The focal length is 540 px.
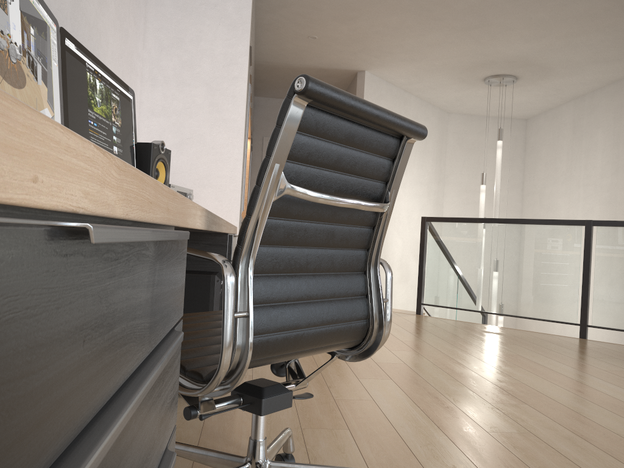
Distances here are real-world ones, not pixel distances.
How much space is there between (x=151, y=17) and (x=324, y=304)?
2537 millimetres

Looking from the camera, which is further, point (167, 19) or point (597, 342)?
point (597, 342)

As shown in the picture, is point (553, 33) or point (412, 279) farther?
point (412, 279)

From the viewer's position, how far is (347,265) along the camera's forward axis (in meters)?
1.29

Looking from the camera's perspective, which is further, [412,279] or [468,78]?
[412,279]

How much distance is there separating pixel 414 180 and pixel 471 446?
5642 millimetres

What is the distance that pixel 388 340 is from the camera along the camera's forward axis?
3.94m

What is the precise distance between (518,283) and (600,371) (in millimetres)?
1672

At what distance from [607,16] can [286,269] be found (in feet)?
15.1

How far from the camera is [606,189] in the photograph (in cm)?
623

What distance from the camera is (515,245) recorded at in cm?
495

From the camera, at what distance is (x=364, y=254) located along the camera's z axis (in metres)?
1.34

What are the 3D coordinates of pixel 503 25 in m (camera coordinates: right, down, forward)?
(1.71, -1.85, 4.81)

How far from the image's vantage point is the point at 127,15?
8.89 ft

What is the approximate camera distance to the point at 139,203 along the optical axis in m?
0.44

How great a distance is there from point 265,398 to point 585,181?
649 centimetres

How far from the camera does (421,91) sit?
7.01 m

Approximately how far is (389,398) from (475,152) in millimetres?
6320

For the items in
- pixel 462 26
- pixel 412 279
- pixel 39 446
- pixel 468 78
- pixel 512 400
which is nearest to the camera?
pixel 39 446

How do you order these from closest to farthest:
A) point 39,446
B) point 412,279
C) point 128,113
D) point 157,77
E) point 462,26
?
point 39,446 < point 128,113 < point 157,77 < point 462,26 < point 412,279

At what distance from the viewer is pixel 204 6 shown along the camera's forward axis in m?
3.14

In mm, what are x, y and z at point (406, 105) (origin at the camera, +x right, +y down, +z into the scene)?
(1228, -1681, 7047)

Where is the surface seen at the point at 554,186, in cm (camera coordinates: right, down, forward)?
(328, -64, 731)
